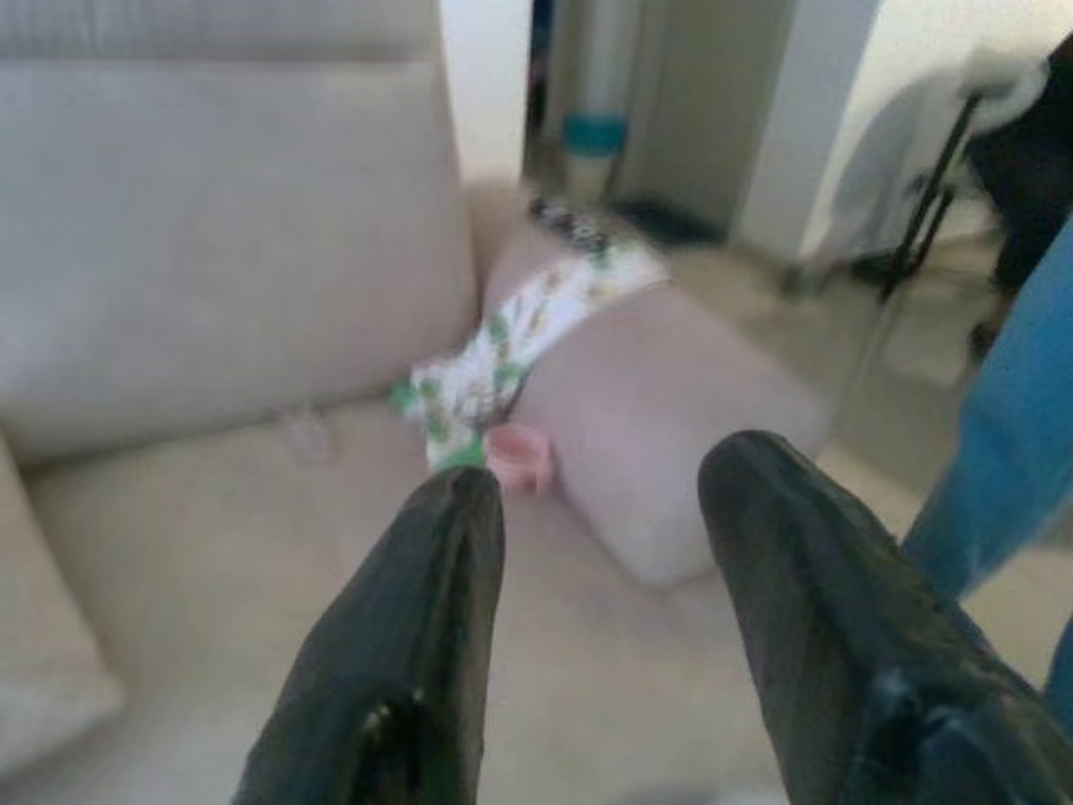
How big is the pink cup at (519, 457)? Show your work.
True size ≈ 7.4 cm
Edges: (485, 457), (550, 457)
Apparent size = 550 − 485 = 65 px
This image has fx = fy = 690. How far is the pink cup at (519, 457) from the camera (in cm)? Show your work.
Depth = focal length × true size ÷ apparent size = 690 × 7.4 ÷ 65 = 78.6 cm
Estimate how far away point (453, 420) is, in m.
0.84
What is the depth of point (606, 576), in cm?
70.0
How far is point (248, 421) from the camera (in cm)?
83.2
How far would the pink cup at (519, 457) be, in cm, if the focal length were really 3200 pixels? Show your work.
Depth = focal length × true size ÷ apparent size = 3200 × 7.4 ÷ 65 = 364.3 cm
